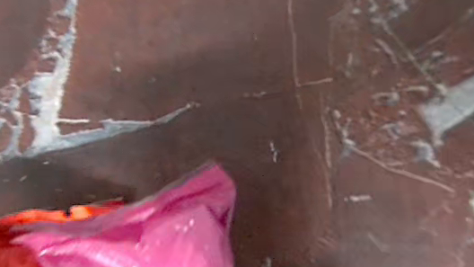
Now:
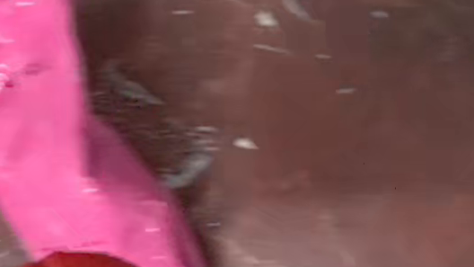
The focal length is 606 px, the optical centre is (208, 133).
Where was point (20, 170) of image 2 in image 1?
out of view
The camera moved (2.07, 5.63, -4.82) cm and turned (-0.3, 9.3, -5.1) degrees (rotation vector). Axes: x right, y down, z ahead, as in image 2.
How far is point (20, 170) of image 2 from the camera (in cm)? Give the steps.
In image 1: out of view, so can't triangulate
Estimated depth ≈ 18.5 cm
